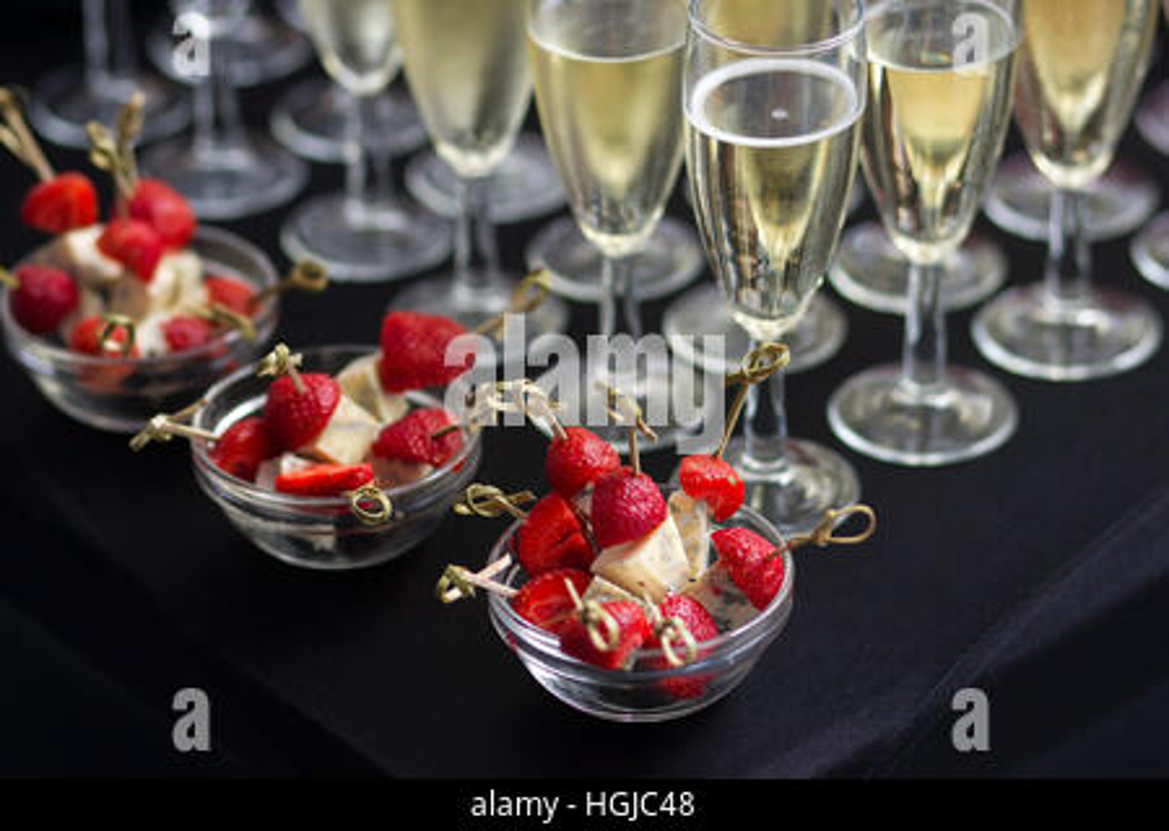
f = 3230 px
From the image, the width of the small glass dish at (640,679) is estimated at 8 cm.
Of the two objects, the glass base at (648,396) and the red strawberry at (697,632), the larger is the glass base.
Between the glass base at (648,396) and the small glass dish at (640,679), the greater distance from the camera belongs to the glass base.
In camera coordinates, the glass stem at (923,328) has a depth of 111 cm.
